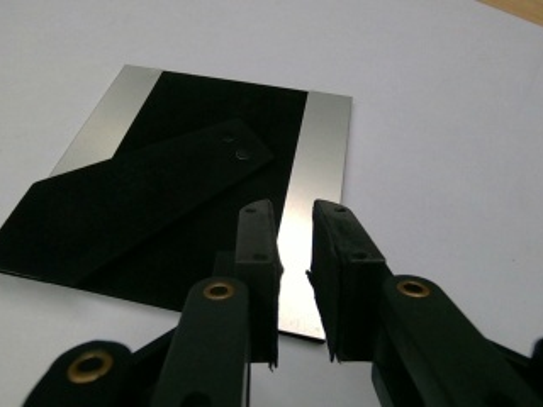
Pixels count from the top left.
How much farther into the scene does pixel [404, 39] lie than pixel [156, 124]?
Answer:
6.9cm
Depth reading at pixel [129, 17]?
Answer:
29.3cm
What's the length of the vector from pixel [265, 138] to pixel [4, 248]?
Answer:
14.8cm
From the camera's point of view, which is nearer: pixel [4, 248] or pixel [291, 75]?
Answer:
pixel [4, 248]
